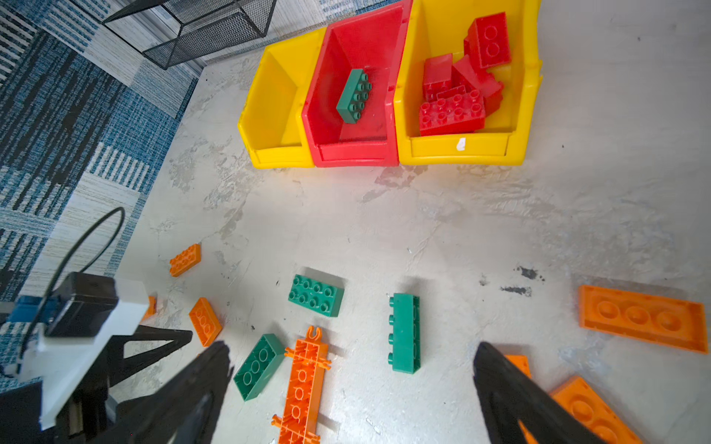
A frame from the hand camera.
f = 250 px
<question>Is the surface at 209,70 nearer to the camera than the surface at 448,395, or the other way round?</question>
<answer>The surface at 448,395, I think.</answer>
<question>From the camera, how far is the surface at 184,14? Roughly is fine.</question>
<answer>About 57 cm.</answer>
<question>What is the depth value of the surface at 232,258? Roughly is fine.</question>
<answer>Roughly 40 cm from the viewpoint.</answer>
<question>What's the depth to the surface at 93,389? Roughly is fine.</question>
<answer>Its depth is about 19 cm.</answer>
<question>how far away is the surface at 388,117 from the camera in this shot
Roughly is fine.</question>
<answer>About 27 cm from the camera.</answer>
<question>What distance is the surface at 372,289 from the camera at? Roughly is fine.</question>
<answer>It's about 29 cm away.</answer>
